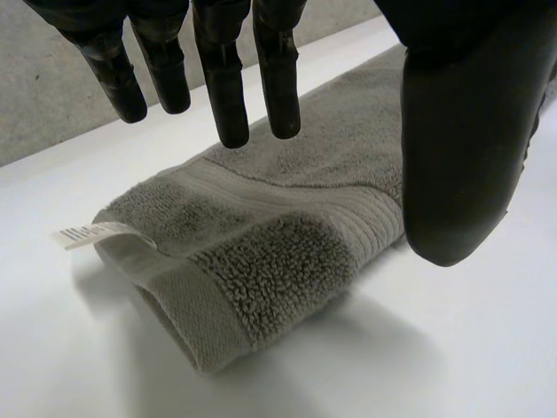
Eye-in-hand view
Operator: Need the farther of point (44,71) and point (184,154) from the camera.
Robot: Point (44,71) is the farther one.
Operator: Need the farther of point (86,136) and point (252,362) from the camera.
Robot: Point (86,136) is the farther one.
Operator: Need the farther of point (380,32) and point (21,106) from the camera.
Robot: Point (380,32) is the farther one.
Operator: Give the depth of point (36,74) relative to the camera. A rough figure will do.
Robot: Around 530 mm.
Operator: What is the distance between point (380,32) and point (86,136), measured point to point? A rough figure will do.
Robot: Estimated: 609 mm.
Operator: What distance is there between point (252,362) and point (44,71)? A rough figure will do.
Robot: About 573 mm apart.
